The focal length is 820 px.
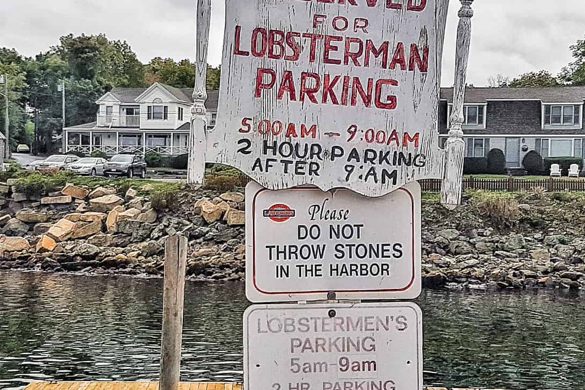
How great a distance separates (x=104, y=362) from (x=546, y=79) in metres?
71.9

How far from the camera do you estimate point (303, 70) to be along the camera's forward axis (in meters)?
3.84

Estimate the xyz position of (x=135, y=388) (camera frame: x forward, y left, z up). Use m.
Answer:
(11.77, 2.26, -2.79)

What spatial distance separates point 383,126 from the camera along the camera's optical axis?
3.93 m

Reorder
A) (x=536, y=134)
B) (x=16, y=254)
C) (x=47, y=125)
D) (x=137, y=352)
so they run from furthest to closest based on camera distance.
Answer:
(x=47, y=125) → (x=536, y=134) → (x=16, y=254) → (x=137, y=352)

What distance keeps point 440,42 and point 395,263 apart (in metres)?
1.09

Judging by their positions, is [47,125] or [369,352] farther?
[47,125]

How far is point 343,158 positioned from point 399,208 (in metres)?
0.38

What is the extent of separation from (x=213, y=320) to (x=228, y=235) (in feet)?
51.8

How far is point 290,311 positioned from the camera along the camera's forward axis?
386 centimetres

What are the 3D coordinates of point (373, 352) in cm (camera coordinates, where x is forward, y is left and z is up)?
(394, -38, -75)

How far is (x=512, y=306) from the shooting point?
27.7 metres

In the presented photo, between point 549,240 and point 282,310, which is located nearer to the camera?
point 282,310

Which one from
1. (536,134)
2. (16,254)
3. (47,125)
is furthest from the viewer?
(47,125)

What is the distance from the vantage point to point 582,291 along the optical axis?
32.4 metres

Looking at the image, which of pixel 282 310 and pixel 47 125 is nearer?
pixel 282 310

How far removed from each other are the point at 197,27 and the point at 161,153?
5676 cm

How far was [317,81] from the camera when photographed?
3.85 m

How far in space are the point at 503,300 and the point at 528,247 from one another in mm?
9426

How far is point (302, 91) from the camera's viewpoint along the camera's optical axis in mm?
3840

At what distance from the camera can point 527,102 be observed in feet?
186

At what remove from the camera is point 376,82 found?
393 centimetres

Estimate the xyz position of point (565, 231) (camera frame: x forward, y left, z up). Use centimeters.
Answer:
(3965, -1282, -171)
